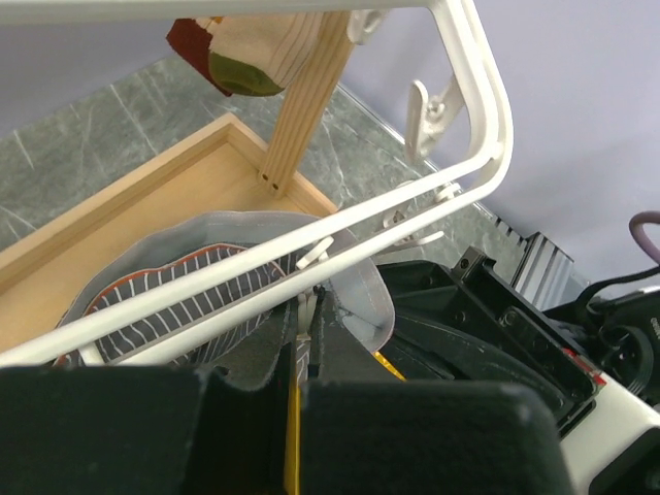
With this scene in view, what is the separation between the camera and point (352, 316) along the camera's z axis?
181 millimetres

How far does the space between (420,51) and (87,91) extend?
0.544 metres

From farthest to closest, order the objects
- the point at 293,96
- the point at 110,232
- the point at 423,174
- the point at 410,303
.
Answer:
the point at 423,174, the point at 110,232, the point at 293,96, the point at 410,303

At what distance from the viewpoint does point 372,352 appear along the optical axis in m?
0.176

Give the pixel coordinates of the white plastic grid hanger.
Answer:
[492,114]

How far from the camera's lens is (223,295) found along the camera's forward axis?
0.405 feet

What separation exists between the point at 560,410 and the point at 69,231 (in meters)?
0.515

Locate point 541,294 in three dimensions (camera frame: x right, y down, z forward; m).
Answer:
(0.393, 0.082, 0.739)

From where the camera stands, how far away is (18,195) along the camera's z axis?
497 mm

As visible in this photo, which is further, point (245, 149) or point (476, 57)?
point (245, 149)

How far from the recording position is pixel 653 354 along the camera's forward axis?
0.206 meters

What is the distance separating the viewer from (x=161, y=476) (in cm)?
2.9

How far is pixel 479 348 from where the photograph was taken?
17.7 centimetres

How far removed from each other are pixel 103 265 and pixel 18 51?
27.0cm

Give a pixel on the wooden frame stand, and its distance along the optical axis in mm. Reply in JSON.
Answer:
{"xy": [306, 98], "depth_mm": 453}

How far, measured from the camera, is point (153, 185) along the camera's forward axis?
553 millimetres

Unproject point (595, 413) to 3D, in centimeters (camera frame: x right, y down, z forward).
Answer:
(11.3, 6.9, 16.8)

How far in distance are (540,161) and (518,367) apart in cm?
65.6

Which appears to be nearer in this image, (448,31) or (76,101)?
(448,31)
